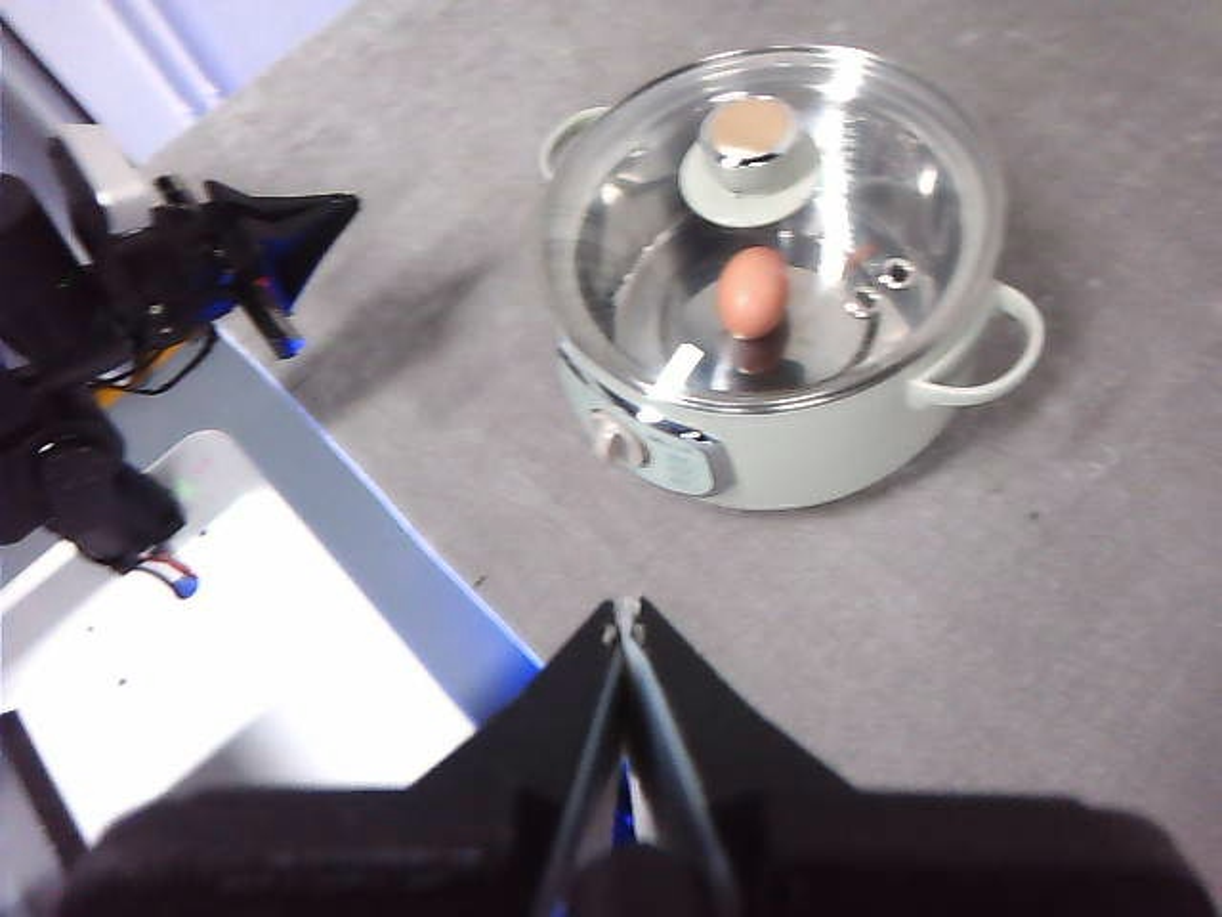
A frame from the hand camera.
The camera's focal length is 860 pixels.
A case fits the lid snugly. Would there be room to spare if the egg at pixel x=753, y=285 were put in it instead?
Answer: Yes
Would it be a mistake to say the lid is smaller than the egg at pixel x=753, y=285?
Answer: Yes
